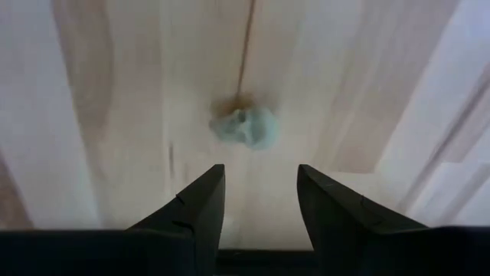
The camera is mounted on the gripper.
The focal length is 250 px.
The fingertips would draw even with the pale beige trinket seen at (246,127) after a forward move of 1.8 centimetres.
